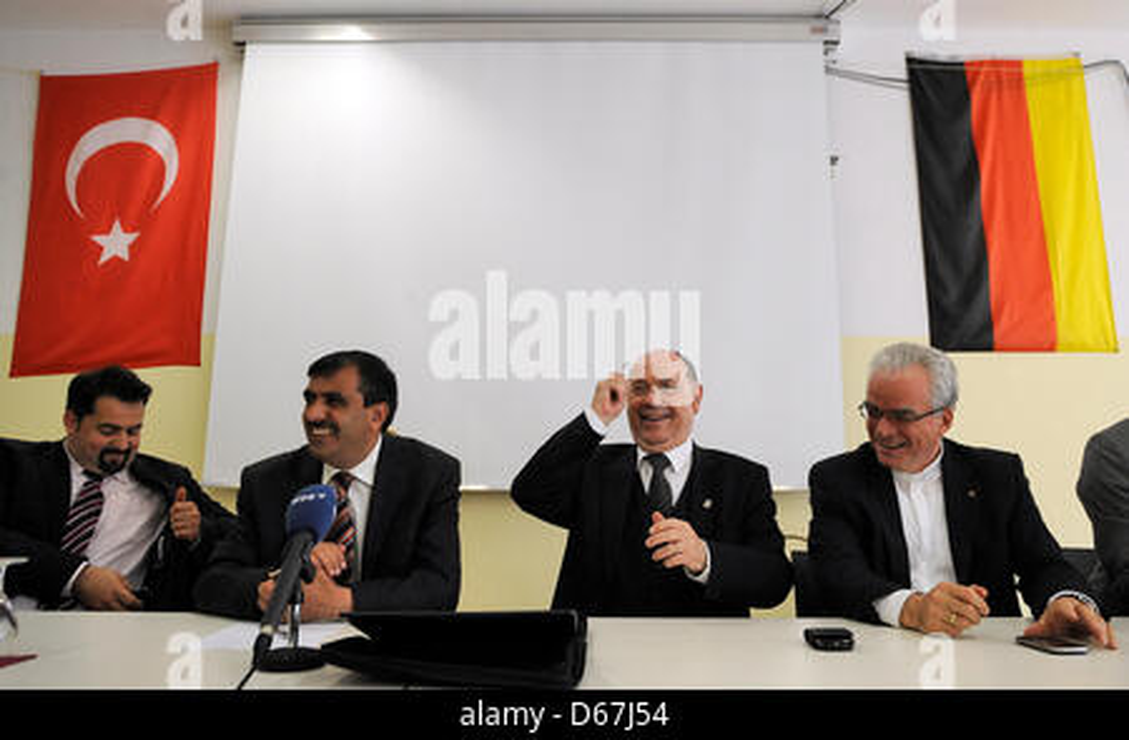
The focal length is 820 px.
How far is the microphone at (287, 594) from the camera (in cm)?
139.0
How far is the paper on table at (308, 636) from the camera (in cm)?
167.4
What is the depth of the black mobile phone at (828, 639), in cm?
158.4
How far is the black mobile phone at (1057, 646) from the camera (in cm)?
160.9
